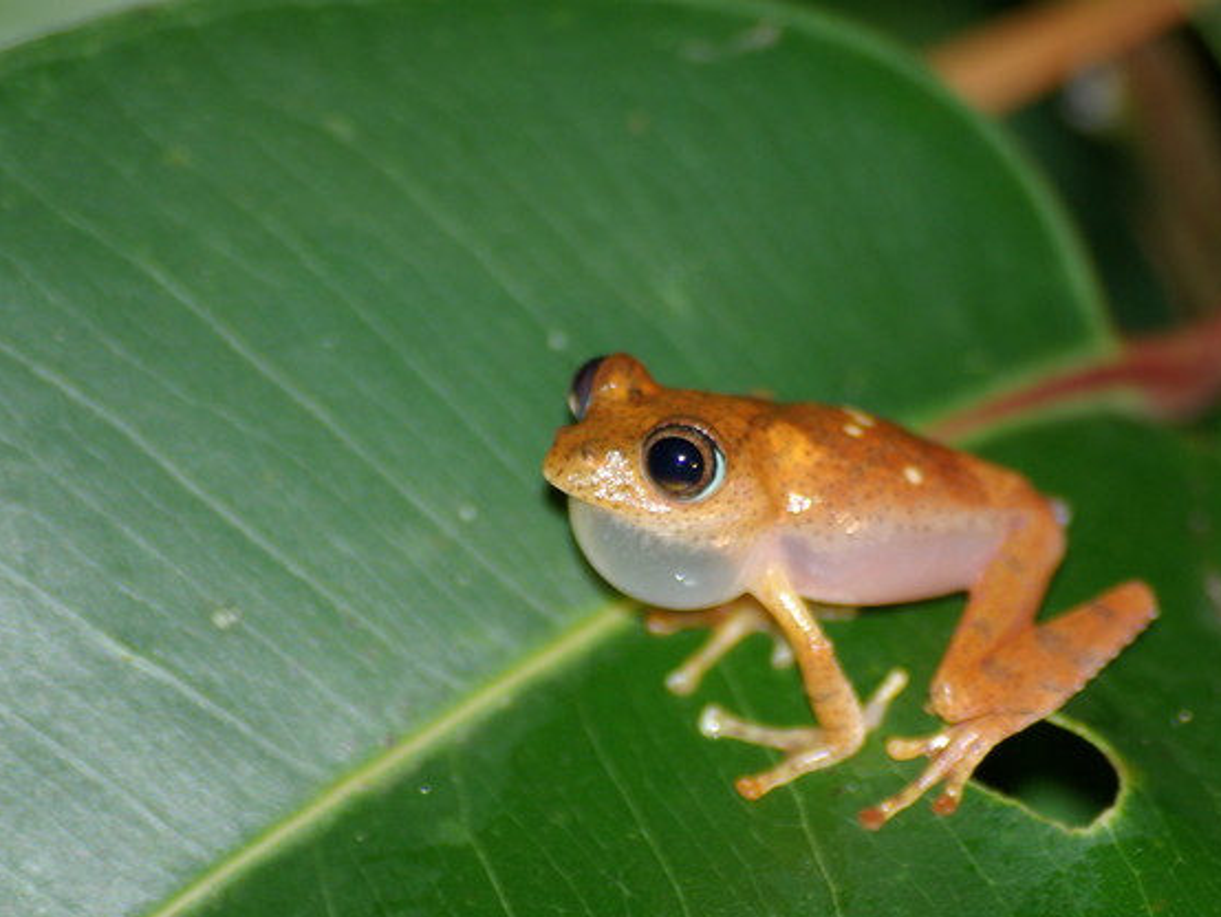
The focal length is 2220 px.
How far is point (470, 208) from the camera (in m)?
0.086
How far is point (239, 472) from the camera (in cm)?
8.1
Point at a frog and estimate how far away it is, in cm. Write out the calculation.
Pixel: (829, 552)
Opposite edges: (556, 433), (1085, 684)
Apparent size = sqrt((1085 - 556)^2 + (684 - 433)^2) = 586 px
True size ≈ 2.3 cm
Distance from the camera = focal length * true size / apparent size = 2220 * 2.3 / 586 = 8.7 cm
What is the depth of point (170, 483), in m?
0.080
